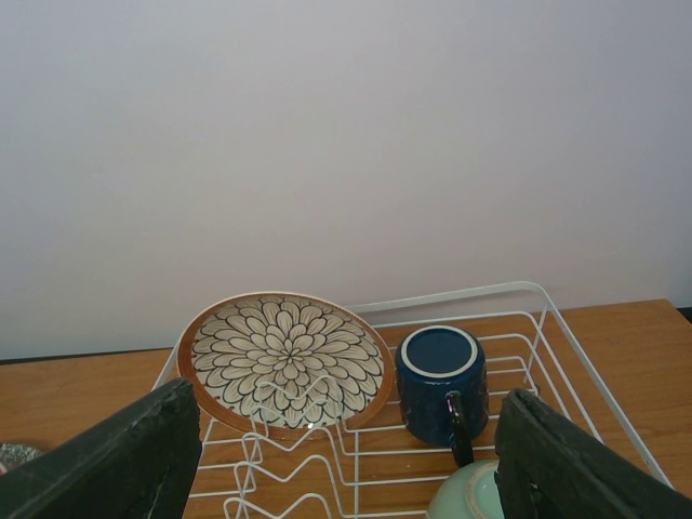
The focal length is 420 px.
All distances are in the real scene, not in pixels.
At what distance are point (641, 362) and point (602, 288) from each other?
11.4 cm

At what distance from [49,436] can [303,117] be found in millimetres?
518

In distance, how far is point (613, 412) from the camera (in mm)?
405

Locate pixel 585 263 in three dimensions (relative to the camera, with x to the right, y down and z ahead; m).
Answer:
(0.310, 0.007, 0.542)

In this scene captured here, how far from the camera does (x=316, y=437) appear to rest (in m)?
0.461

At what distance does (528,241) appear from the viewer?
533mm

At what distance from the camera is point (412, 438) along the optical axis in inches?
17.31

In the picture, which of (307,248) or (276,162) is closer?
(276,162)

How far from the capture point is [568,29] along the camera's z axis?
41.0 cm

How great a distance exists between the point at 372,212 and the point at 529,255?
8.29 inches

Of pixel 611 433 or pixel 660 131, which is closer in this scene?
pixel 611 433

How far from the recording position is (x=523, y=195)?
1.643 feet

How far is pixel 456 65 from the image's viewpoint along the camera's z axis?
1.426 ft

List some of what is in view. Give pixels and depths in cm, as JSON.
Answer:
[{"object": "blue mug", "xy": [438, 377], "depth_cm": 37.2}, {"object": "green bowl", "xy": [467, 496], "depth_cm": 29.9}, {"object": "petal plate", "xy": [287, 357], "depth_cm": 42.5}, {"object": "rack", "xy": [519, 292], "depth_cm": 57.4}]

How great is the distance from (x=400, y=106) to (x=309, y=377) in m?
0.306

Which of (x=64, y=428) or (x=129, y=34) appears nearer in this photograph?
(x=129, y=34)

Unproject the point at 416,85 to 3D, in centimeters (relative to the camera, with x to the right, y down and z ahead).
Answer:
(7.6, -18.2, 44.8)

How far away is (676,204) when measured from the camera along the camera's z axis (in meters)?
0.493
